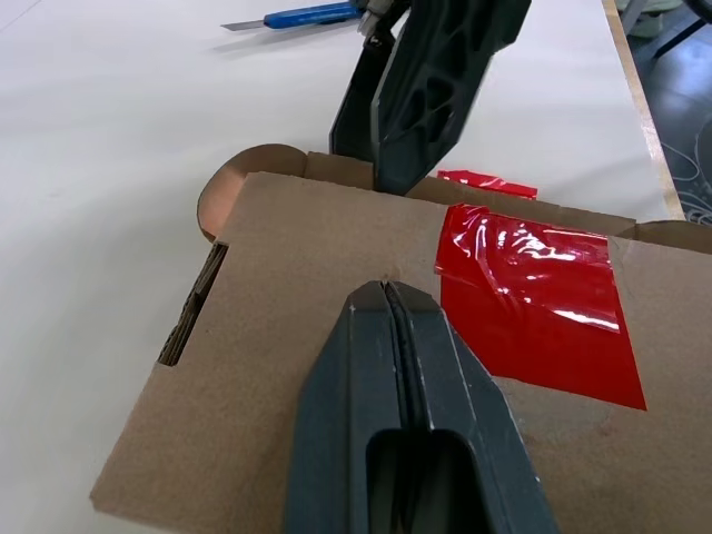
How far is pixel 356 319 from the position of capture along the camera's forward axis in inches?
3.05

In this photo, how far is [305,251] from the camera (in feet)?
0.367

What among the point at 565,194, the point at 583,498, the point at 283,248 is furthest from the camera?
the point at 565,194

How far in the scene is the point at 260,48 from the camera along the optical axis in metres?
0.269

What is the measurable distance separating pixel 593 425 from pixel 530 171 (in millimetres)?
152

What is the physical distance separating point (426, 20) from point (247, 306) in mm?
84

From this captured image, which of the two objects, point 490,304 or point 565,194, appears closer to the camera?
point 490,304

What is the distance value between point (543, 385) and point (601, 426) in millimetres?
13

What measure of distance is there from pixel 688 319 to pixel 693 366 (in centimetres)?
1.4

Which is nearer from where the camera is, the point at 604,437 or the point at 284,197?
the point at 604,437

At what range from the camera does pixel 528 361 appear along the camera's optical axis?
0.321ft

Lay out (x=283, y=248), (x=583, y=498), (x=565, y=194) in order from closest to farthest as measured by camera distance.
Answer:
(x=583, y=498)
(x=283, y=248)
(x=565, y=194)

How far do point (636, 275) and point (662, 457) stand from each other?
48 mm

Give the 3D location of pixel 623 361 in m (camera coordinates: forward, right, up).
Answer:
(0.098, 0.061, -0.021)

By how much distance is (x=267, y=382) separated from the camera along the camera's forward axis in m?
0.089

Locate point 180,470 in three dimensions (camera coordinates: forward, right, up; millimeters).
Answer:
(78, -31, -36)

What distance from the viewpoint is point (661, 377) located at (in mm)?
95

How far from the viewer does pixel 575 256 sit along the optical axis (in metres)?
0.114

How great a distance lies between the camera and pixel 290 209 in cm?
12.2

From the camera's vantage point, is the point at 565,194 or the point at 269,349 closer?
the point at 269,349

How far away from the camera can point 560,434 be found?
87 millimetres

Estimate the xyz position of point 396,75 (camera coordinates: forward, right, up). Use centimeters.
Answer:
(11.8, 1.1, 5.2)

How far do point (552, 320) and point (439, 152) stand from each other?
0.060m
